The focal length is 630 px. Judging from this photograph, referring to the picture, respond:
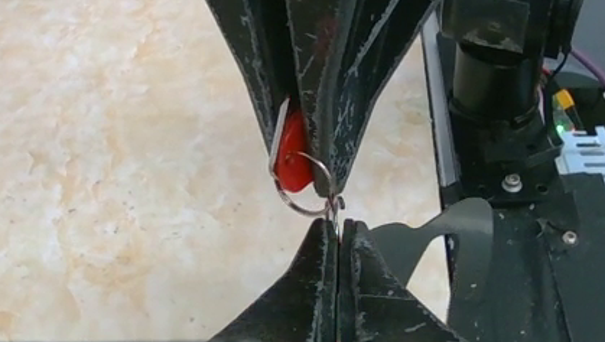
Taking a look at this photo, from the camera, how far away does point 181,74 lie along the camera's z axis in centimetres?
54.8

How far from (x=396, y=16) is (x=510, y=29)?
24.8 cm

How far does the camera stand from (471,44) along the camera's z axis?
1.313 ft

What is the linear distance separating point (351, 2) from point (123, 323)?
0.319 metres

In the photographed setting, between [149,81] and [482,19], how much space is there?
29.6cm

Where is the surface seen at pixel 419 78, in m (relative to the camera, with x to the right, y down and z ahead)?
(0.099, -0.078, 0.519)

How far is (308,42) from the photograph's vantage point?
126mm

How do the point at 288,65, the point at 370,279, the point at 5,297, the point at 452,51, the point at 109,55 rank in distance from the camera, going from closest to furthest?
the point at 370,279 → the point at 288,65 → the point at 5,297 → the point at 452,51 → the point at 109,55

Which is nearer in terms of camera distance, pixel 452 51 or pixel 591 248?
pixel 591 248

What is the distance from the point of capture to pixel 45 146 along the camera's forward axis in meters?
0.499

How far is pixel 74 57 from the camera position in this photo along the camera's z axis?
578mm

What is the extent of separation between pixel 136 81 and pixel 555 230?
36.1cm

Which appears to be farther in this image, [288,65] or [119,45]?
[119,45]

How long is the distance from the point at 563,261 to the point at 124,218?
0.293 metres

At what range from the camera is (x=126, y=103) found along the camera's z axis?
52.7 cm

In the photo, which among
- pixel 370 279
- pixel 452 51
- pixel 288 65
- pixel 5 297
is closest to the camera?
pixel 370 279

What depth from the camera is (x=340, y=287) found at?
0.106m

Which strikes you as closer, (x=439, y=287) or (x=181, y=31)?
(x=439, y=287)

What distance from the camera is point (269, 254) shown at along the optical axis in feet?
1.347

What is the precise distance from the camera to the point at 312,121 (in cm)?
14.4

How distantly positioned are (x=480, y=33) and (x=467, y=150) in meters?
0.093

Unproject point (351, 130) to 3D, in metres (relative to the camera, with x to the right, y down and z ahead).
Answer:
(0.013, -0.011, 0.161)

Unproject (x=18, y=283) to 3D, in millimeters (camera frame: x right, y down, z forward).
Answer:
(-182, 72, 412)
